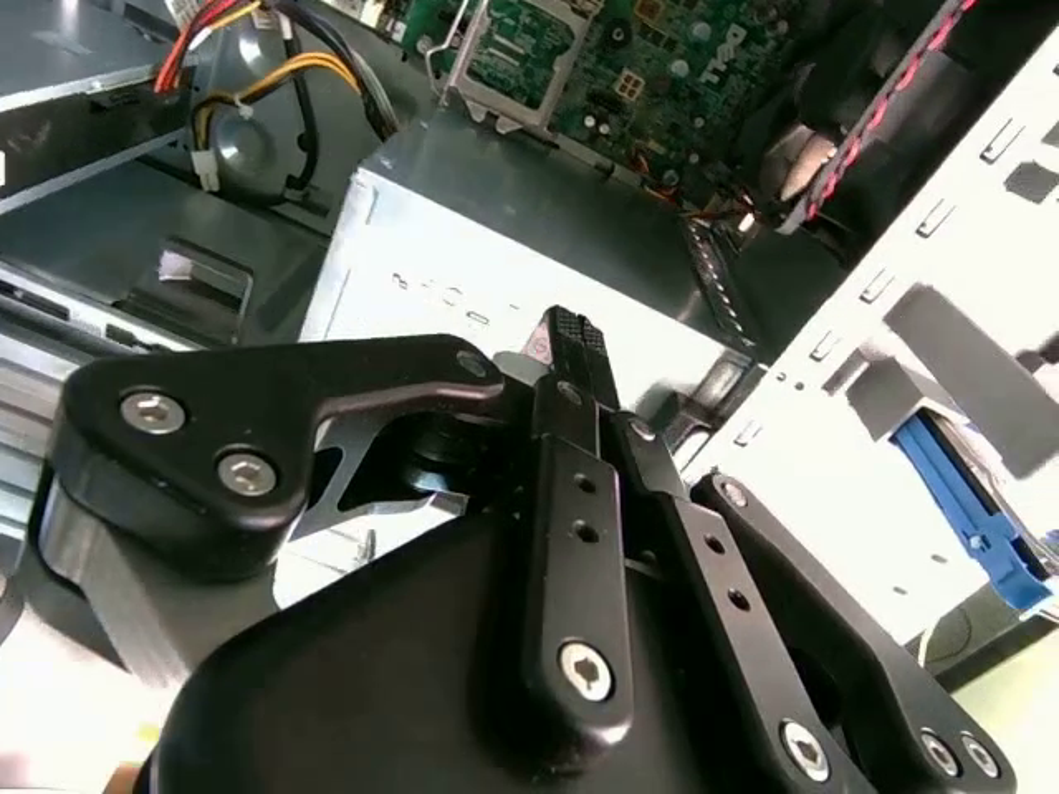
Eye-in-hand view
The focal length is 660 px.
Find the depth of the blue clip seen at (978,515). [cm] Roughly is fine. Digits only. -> 30
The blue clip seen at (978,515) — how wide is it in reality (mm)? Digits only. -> 23
